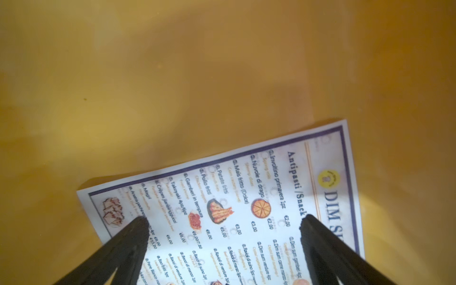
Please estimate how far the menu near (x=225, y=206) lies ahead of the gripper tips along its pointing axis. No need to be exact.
Around 3 cm forward.

